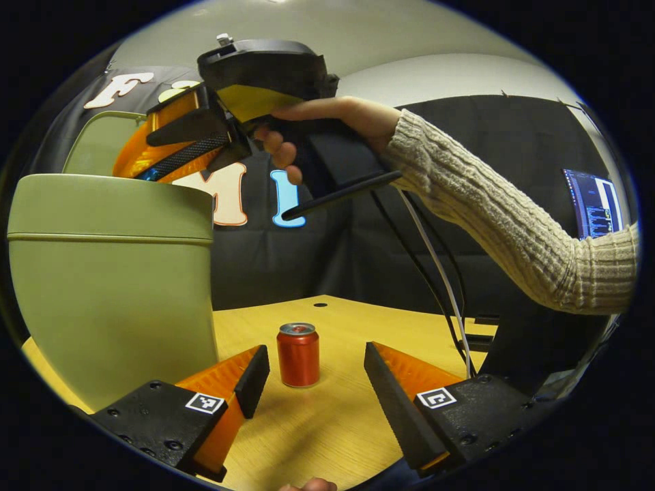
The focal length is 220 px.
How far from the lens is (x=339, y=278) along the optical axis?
111.2 cm

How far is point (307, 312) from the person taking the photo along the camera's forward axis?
27.92 inches

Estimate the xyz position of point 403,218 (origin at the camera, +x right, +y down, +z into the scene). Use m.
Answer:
(0.370, -0.149, 1.008)

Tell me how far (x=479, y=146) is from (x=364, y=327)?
3.292 ft

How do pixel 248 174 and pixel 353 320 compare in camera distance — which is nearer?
pixel 353 320

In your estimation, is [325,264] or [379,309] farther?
[325,264]

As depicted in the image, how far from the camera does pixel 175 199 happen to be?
122 millimetres

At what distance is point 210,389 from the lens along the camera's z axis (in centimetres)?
7.3

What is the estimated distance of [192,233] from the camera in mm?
138

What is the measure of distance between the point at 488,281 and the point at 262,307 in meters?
1.008

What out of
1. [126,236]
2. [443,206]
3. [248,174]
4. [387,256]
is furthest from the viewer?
[387,256]

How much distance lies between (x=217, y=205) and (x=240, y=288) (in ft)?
1.180

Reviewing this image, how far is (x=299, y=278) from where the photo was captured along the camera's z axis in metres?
0.945

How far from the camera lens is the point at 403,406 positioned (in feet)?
0.210

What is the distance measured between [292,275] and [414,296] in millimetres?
582

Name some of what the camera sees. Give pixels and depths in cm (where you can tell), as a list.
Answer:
- screen (593, 204)
- wooden desktop (341, 423)
- red pop can (297, 354): 24.7 cm

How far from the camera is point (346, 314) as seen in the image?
2.203 feet

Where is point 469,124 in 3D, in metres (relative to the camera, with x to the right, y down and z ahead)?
(0.705, -0.671, 0.740)
